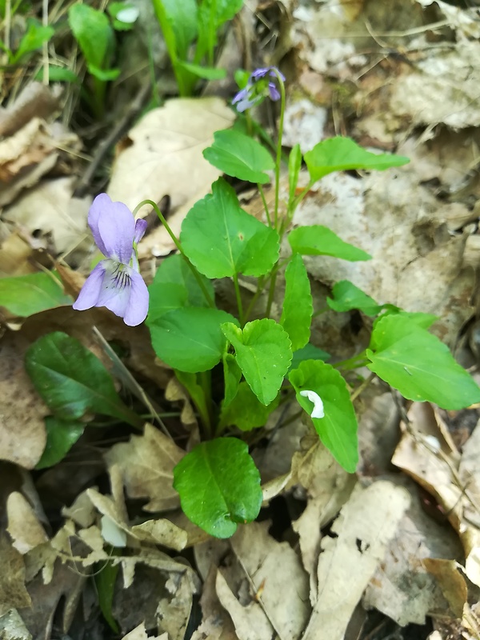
range to the curled dry leaf seen at column 169, row 152:
14.7 cm.
farther from lens, the dry stick seen at column 112, row 139 or the green stem seen at column 278, row 147:
The dry stick.
